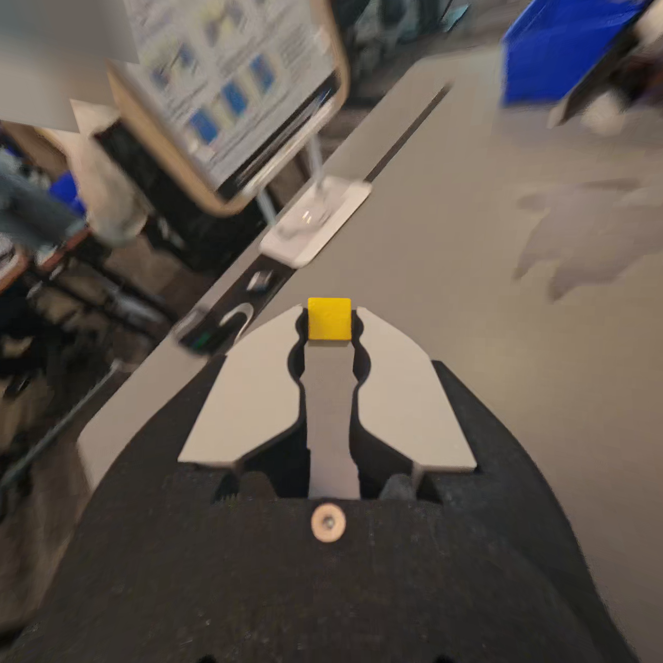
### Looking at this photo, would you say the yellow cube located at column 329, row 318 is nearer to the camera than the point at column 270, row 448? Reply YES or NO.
NO

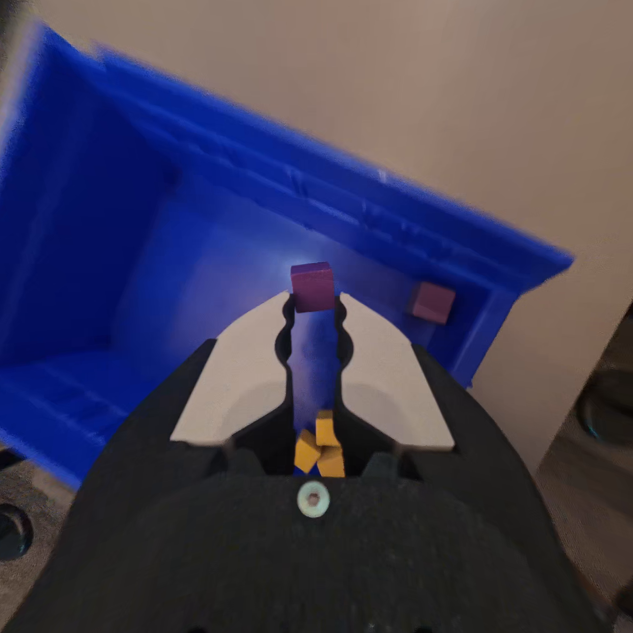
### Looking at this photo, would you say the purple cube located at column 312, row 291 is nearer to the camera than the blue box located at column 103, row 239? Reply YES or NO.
YES

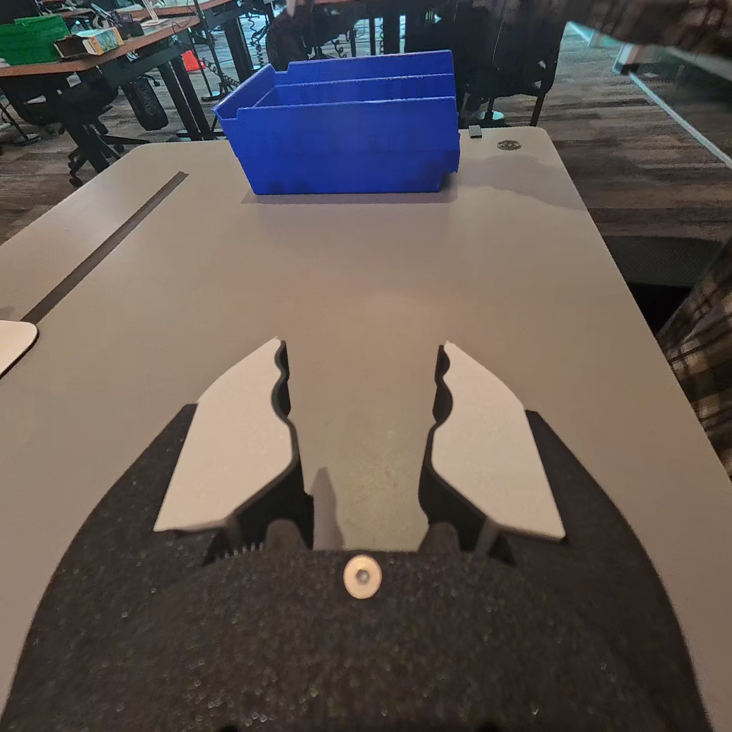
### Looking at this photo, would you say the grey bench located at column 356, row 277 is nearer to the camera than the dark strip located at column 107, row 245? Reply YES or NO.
YES

